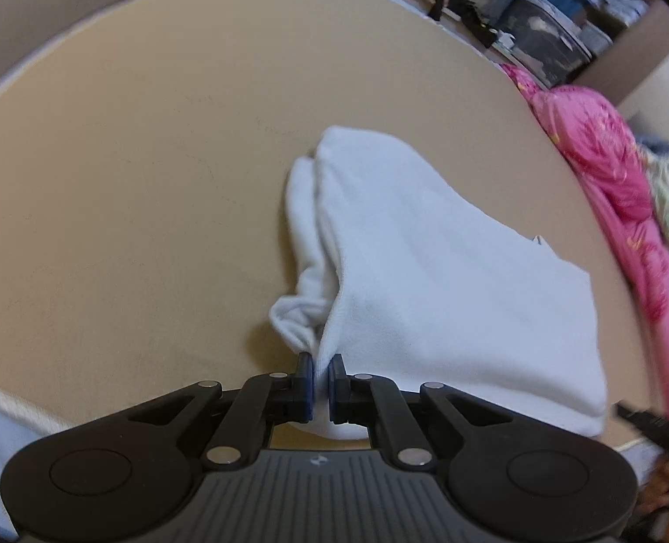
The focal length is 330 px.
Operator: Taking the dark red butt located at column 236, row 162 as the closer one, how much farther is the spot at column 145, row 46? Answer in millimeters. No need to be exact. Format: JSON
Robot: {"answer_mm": null}
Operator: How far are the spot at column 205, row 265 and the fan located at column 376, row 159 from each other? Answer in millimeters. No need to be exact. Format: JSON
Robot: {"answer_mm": null}
Operator: Find the tan table and give the pixel. Format: JSON
Robot: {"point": [134, 208]}
